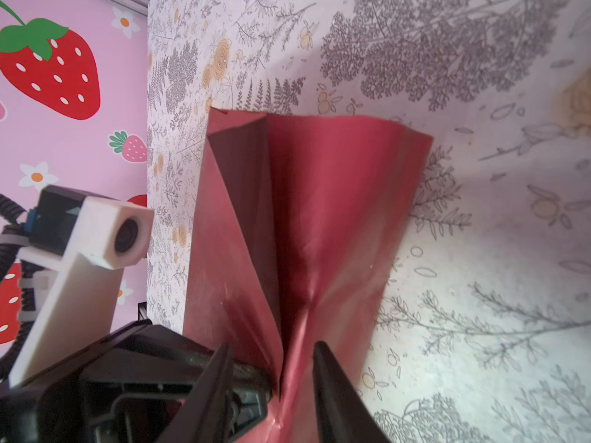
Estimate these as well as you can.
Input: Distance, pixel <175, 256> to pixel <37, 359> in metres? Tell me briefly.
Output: That's roughly 0.365 m.
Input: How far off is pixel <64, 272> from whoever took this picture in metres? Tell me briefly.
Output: Estimated at 0.107 m.
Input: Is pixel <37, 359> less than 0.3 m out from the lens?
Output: yes
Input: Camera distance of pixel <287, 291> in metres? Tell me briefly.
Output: About 0.118 m from the camera.
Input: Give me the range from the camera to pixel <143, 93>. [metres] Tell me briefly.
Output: Around 0.607 m.
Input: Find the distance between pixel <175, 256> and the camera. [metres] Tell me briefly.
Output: It's 0.450 m away.
